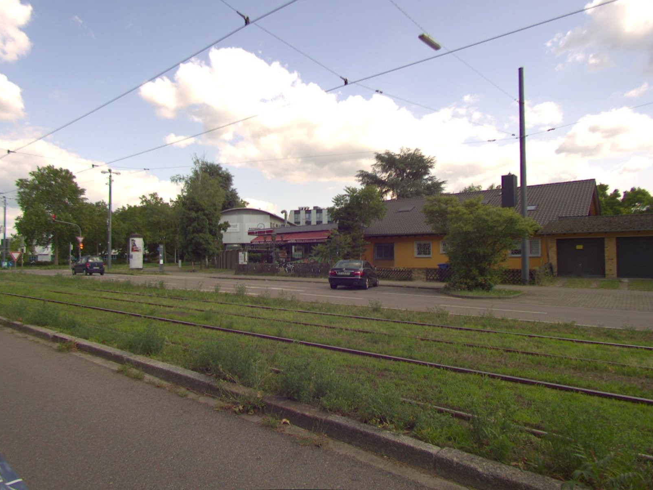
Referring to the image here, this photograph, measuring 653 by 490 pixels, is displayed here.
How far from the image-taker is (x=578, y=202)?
98.7 feet

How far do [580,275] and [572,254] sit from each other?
1302mm

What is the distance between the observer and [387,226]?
36446 mm

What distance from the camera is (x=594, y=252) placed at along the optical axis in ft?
80.2

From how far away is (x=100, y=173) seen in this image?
42919mm

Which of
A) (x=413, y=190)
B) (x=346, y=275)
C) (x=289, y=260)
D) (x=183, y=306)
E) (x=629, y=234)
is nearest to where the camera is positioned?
(x=183, y=306)

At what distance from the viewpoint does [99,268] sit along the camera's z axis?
113 feet

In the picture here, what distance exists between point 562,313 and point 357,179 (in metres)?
56.9

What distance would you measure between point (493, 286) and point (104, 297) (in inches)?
637

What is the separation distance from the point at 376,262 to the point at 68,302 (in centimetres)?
2623

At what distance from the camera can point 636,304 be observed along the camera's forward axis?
14.1m

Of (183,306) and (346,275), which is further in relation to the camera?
(346,275)

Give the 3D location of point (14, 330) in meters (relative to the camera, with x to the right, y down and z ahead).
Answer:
(-6.11, 1.63, 7.66)

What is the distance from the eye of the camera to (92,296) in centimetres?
1572

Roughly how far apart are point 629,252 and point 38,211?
7942 cm

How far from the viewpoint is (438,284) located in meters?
23.6

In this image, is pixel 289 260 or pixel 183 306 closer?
pixel 183 306

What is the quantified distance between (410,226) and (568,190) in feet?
40.2

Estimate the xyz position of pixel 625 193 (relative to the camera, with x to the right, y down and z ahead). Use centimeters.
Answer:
(2996, -507, 4270)

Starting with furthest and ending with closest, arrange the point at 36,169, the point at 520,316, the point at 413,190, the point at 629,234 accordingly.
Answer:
the point at 36,169
the point at 413,190
the point at 629,234
the point at 520,316

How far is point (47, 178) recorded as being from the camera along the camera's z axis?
72559mm

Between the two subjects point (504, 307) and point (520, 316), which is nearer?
point (520, 316)

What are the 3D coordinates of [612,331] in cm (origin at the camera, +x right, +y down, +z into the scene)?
(517, 152, 768)
